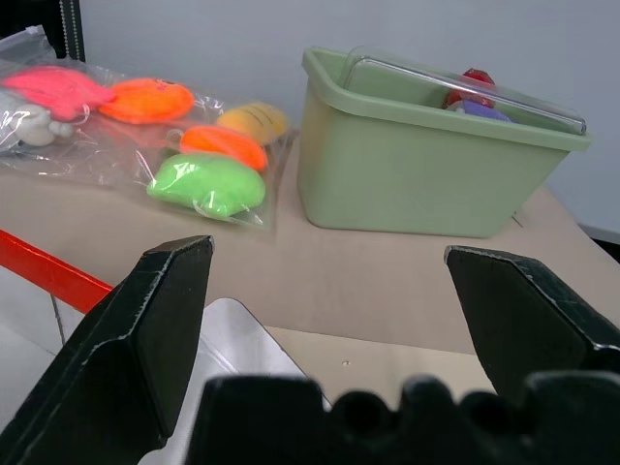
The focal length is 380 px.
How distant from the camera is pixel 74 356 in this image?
5.5 cm

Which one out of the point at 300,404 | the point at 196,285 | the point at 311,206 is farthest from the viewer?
the point at 311,206

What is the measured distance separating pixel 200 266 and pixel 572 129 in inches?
16.15

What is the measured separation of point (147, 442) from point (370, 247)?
32.2cm

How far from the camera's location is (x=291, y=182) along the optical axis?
0.435 metres

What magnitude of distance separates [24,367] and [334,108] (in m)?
0.266

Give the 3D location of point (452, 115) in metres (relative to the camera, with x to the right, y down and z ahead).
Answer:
(0.121, -0.096, 0.316)

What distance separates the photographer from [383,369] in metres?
0.262

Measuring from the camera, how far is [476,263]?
0.088 m

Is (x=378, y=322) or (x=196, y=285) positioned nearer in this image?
(x=196, y=285)

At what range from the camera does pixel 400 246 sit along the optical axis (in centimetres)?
38.7

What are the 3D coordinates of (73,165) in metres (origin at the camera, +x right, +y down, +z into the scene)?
(-0.212, -0.061, 0.343)

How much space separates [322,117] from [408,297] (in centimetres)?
17.1

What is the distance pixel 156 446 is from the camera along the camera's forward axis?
6.7 centimetres

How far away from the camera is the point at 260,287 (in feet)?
0.977

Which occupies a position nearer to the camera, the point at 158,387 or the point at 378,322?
the point at 158,387

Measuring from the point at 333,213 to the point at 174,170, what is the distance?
149 millimetres

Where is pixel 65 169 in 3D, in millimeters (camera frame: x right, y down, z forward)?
(-216, -56, 337)

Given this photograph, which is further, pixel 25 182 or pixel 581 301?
pixel 25 182

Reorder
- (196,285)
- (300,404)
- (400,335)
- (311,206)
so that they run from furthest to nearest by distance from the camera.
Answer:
(311,206), (400,335), (196,285), (300,404)

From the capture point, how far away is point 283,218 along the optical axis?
37.9cm

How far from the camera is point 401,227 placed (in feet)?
1.288

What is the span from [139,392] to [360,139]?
284 mm
